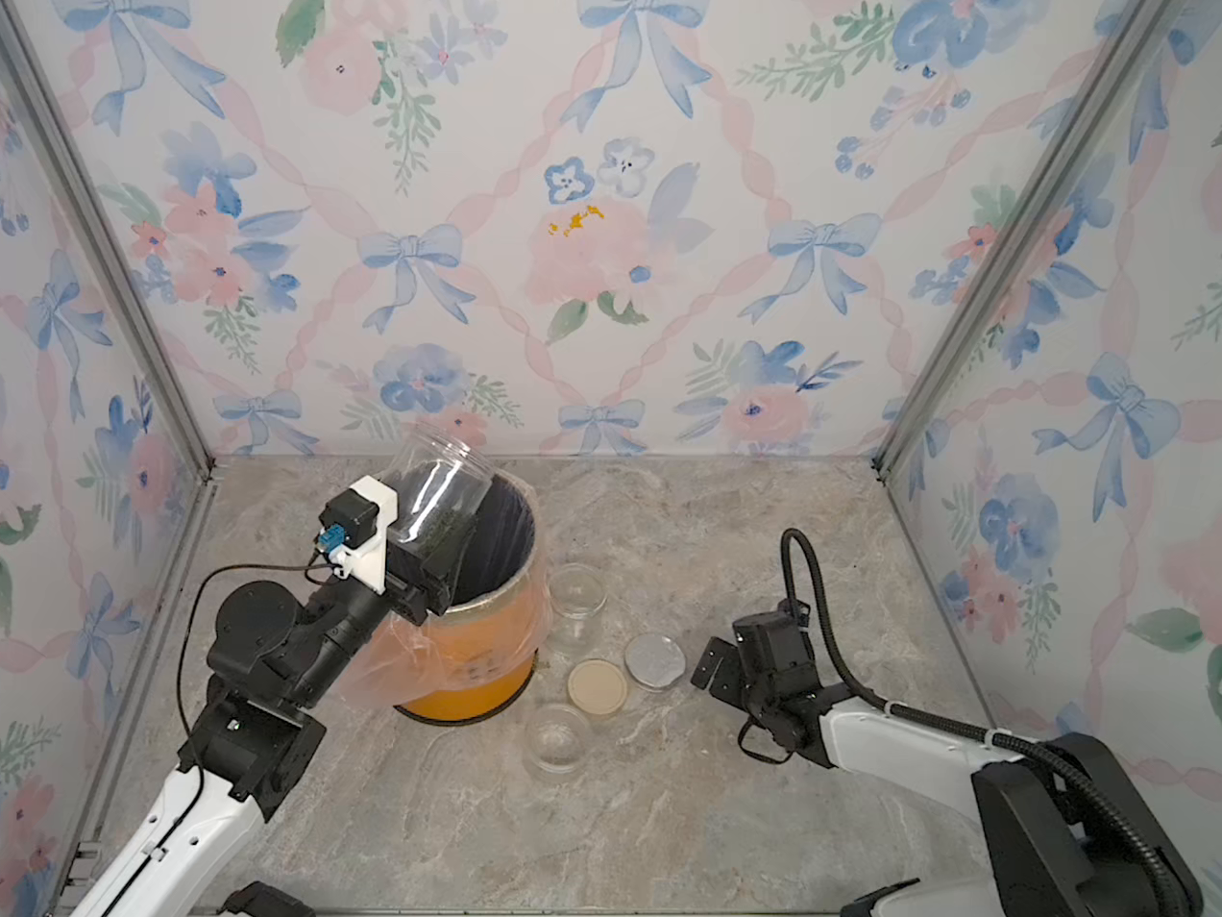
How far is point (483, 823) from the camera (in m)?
0.86
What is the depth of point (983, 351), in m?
1.03
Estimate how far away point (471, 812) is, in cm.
86.8
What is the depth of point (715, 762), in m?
0.91
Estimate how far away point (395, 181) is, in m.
0.92
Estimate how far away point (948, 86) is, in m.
0.83
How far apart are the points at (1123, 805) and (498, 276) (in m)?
0.88
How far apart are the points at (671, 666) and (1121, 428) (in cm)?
57.9
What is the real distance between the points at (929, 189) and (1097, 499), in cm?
43.3
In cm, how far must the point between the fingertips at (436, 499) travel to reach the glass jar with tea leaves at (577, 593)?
36.0
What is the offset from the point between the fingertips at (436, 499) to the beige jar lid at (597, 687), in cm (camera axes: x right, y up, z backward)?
18.3, -23.5, -31.8
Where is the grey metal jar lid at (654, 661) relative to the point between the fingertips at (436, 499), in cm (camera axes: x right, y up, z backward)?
26.7, -20.6, -35.3
